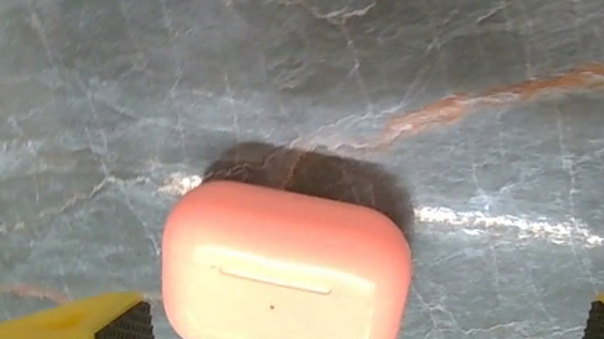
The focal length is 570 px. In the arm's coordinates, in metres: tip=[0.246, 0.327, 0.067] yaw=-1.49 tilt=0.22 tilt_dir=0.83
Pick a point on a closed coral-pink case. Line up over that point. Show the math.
Closed coral-pink case: pixel (287, 278)
Where the gripper would land: (398, 188)
Error right in the picture ≈ -0.022 m
Error up in the picture ≈ -0.013 m
Picture right, in the arm's axes = (cos(yaw), sin(yaw)) = (cos(-1.49), sin(-1.49)) = (0.081, -0.997)
Picture up, in the arm's axes = (-sin(yaw), cos(yaw)) = (0.997, 0.081)
Move = error right × picture right + error up × picture up = -0.022 × (0.081, -0.997) + (-0.013) × (0.997, 0.081) = (-0.015, 0.021) m
New position = tip + move = (0.246, 0.327) + (-0.015, 0.021) = (0.231, 0.348) m
Distance to move = √((-0.015)² + 0.021²) = 0.026 m
Lined up before moving (within 0.02 m)? 0.026 ≥ 0.02, so no
